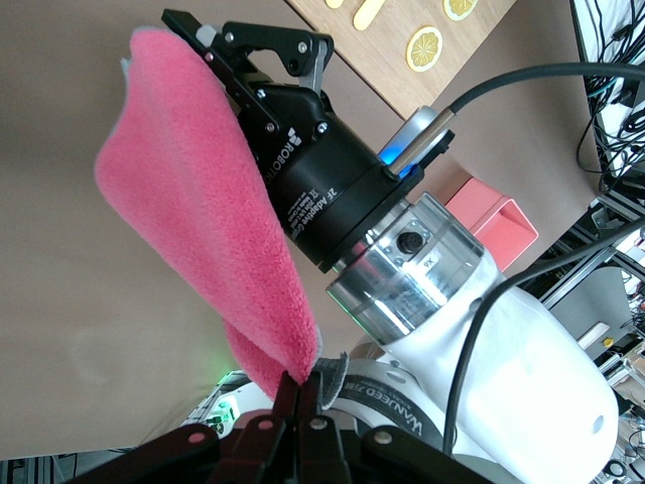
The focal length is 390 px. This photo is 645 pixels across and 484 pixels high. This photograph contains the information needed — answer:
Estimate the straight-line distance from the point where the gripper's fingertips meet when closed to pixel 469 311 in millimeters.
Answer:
104

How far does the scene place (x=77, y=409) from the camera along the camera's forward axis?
692mm

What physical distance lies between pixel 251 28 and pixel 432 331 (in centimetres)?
19.4

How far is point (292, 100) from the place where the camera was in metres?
0.209

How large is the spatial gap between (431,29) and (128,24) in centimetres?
37.1

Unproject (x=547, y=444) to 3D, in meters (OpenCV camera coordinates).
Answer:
(0.125, 0.112, 0.219)

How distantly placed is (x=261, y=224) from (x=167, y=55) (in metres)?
0.097

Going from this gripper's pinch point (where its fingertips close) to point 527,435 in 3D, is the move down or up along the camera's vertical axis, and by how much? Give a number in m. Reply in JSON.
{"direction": "down", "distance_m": 0.044}

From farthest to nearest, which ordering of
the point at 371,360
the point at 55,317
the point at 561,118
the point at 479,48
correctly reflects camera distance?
the point at 561,118 > the point at 479,48 > the point at 55,317 > the point at 371,360

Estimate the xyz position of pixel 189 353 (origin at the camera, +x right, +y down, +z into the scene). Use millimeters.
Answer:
(-259, 204, 742)

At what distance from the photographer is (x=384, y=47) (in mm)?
503

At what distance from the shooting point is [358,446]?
0.372 feet

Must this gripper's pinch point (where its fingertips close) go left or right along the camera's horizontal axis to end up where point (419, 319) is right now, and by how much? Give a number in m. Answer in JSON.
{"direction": "right", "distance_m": 0.062}

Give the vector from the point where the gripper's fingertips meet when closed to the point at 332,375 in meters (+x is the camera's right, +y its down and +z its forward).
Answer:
(0.013, -0.008, 0.001)

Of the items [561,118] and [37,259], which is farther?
[561,118]

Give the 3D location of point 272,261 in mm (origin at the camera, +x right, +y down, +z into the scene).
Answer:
(-21, 6, 158)

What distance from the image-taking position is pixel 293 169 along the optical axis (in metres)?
0.210

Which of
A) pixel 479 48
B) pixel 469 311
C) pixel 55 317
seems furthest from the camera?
pixel 479 48

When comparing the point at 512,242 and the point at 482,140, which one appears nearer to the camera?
the point at 482,140

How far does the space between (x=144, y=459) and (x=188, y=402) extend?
0.841 meters

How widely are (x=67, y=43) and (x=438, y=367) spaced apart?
435 millimetres

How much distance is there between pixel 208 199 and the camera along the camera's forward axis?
0.536 ft

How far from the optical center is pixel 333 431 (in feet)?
0.373

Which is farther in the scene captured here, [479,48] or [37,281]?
[479,48]

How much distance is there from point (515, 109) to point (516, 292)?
0.636m

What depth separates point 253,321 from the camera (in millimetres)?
155

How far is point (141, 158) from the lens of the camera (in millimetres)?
186
